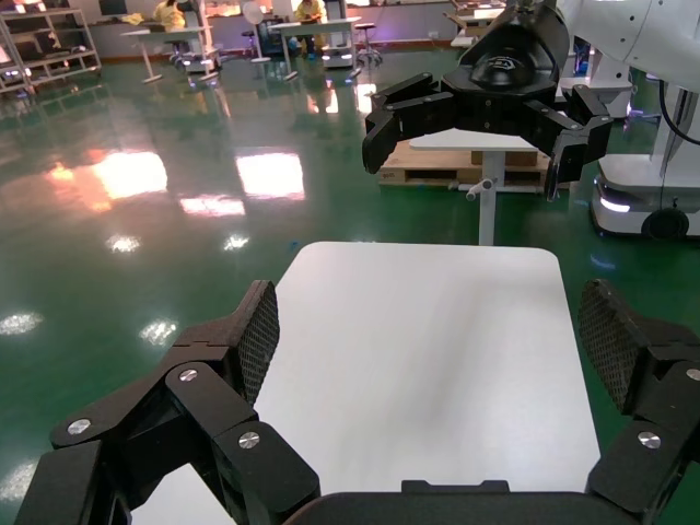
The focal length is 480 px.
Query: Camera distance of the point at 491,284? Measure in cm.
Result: 93.8 cm.
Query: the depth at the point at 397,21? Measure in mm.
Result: 5733 mm.
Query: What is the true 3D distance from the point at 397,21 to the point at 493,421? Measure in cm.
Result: 597.6 cm.
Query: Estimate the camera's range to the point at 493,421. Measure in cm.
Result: 66.6 cm.
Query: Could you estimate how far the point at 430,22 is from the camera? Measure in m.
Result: 5.676 m.
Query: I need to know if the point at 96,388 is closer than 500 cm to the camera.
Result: Yes.
